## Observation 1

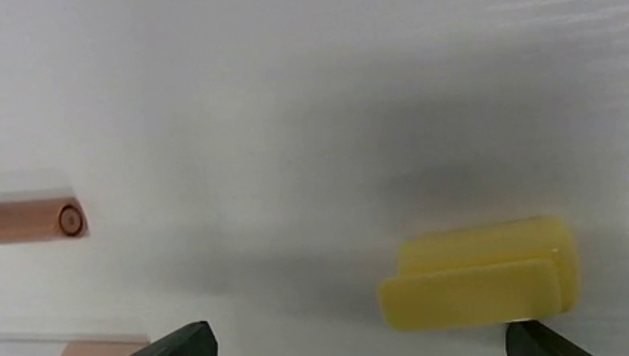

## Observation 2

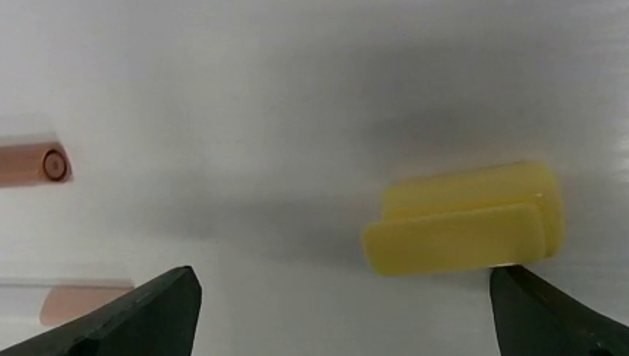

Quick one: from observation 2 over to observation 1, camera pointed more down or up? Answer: up
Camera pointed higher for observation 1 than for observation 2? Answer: yes
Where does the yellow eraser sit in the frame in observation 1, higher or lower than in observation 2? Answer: lower
